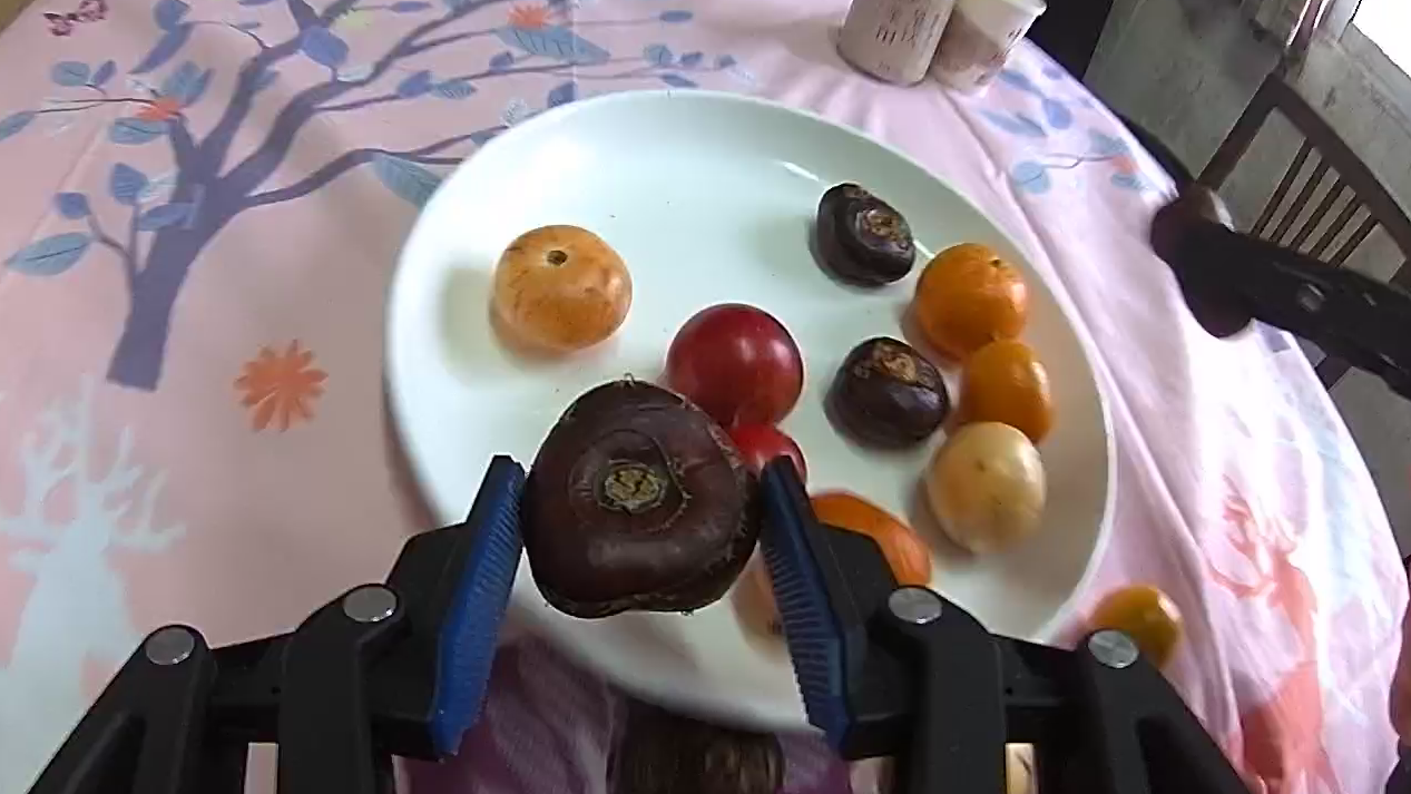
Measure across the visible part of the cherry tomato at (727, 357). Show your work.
True size ≈ 4.1 cm
Opposite edges: (684, 325), (794, 406)
Size in the image = √((794 − 684)² + (406 − 325)²) = 137 px
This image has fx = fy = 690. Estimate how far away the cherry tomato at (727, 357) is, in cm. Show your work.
Depth = focal length × true size ÷ size in the image = 690 × 4.1 ÷ 137 = 20.6 cm
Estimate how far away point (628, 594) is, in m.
0.10
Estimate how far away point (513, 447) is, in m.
0.20
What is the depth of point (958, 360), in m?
0.25
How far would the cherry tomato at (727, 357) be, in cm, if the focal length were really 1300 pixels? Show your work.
Depth = focal length × true size ÷ size in the image = 1300 × 4.1 ÷ 137 = 38.9 cm
